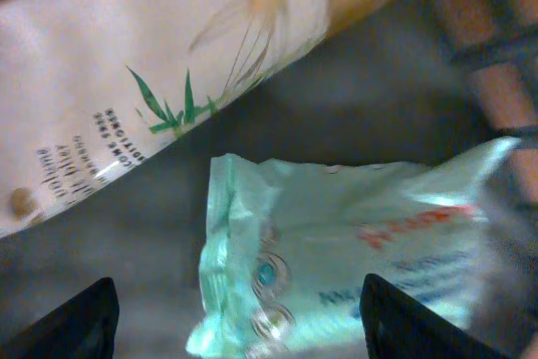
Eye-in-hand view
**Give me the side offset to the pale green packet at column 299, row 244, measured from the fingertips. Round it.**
Right by 2 centimeters.

